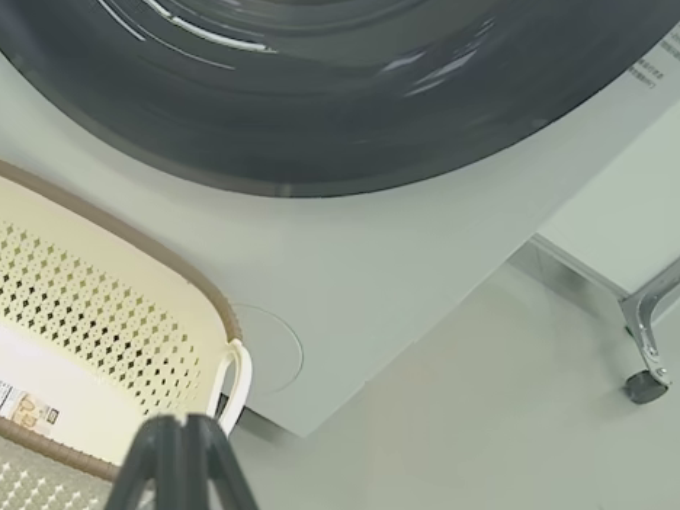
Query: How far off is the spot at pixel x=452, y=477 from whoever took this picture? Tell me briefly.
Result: Maybe 0.84 m.
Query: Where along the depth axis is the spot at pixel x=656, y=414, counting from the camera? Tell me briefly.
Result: Roughly 1.28 m.
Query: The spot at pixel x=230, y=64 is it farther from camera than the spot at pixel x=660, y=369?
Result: no
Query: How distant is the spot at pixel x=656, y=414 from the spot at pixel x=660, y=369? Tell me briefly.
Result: ~0.08 m
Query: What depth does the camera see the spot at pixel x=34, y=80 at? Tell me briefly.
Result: About 0.47 m.
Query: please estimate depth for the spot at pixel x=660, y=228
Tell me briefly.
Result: I'd estimate 1.32 m.
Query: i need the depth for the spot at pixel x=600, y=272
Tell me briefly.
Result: 1.37 m or so.
